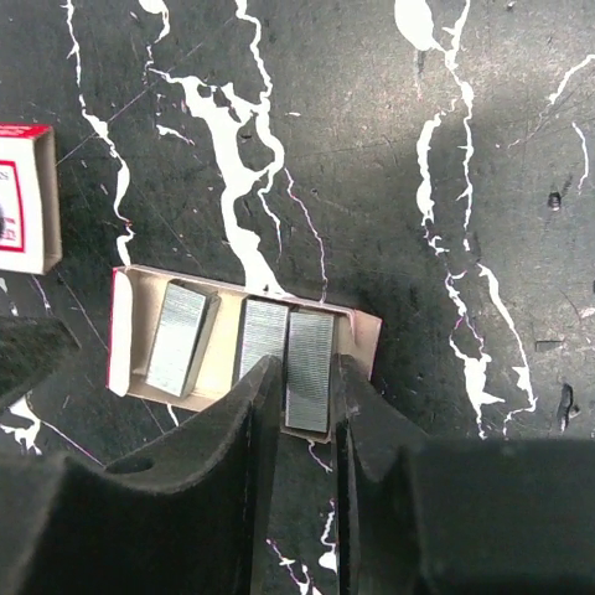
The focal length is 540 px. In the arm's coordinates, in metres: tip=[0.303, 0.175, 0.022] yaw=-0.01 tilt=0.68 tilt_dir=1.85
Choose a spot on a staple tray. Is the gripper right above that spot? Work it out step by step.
Staple tray: pixel (130, 332)
Spot straight below the gripper: (305, 364)
Gap right in the image ≈ -0.052 m
Gap up in the image ≈ 0.007 m
Image right, in the arm's axes = (cos(yaw), sin(yaw)) = (cos(-0.01), sin(-0.01)) = (1.000, -0.010)
Image up, in the arm's axes = (-sin(yaw), cos(yaw)) = (0.010, 1.000)
Move = gap right * image right + gap up * image up = -0.052 * (1.000, -0.010) + 0.007 * (0.010, 1.000) = (-0.052, 0.008) m
Goal = tip + move = (0.303, 0.175) + (-0.052, 0.008) = (0.251, 0.183) m
Length of the move = sqrt((-0.052)^2 + 0.008^2) = 0.053 m
Lined up (within 0.02 m)? 0.053 >= 0.02, so no
